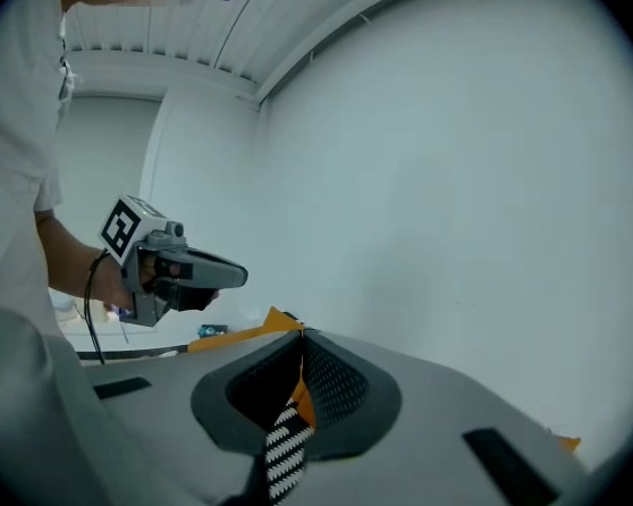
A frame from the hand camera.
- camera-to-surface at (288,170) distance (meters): 1.2
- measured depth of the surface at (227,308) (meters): 1.6
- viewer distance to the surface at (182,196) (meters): 1.2
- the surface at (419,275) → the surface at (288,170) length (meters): 1.1
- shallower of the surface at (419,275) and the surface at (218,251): surface at (419,275)
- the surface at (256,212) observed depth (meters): 1.6
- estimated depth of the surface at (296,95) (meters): 1.2
